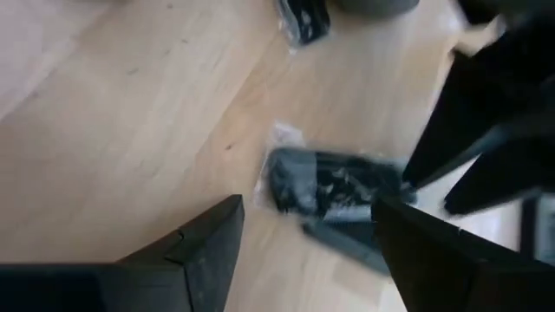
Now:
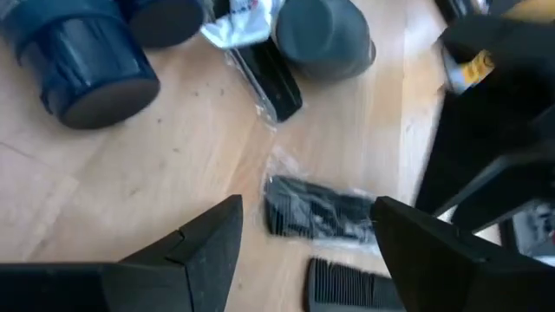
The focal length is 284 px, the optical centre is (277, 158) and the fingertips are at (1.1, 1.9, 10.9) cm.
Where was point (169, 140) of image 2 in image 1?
[178, 29]
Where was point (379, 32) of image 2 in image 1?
out of view
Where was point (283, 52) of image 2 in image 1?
out of view
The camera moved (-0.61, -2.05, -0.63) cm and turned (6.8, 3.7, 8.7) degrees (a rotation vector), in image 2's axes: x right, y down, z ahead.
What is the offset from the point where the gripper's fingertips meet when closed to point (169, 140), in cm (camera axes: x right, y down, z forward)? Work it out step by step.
Match in image 1: (178, 29)
Lens distortion: small
With the camera's turn undone = (178, 29) rotated by (-6.8, -3.7, -8.7) degrees = (146, 82)
Shift in y = 82 - 140 = -58 px
Pixels from centre = 82 - 158 = -76 px
Depth = (focal length * move down - pixels from centre * move ahead) / shift = (284 * (-2.05) - (-76) * (-0.63)) / (-58) = (-582.2 - 47.88) / (-58) = -630.08 / (-58) = 10.9 cm
Right of the camera = (x - centre x) * depth / focal length = (169 - 277) * 10.9 / 284 = -4.1 cm
Down from the camera = (y - centre y) * depth / focal length = (140 - 158) * 10.9 / 284 = -0.7 cm
From the fingertips = (right, down, depth) - fingertips = (-4.1, -0.7, 10.9) - (1.1, 1.9, 10.9) = (-5.2, -2.6, 0.0) cm
If I closed now, would that point be between the fingertips? no
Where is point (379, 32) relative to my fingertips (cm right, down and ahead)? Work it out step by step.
Match in image 1: out of view, so can't triangulate
Depth ≈ 29.7 cm
Right of the camera ≈ 10.8 cm
Down from the camera ≈ -13.3 cm
From the fingertips = (right, down, depth) - fingertips = (10.8, -13.3, 29.7) - (1.1, 1.9, 10.9) = (9.7, -15.2, 18.8) cm
If I closed now, would that point be between the fingertips? no
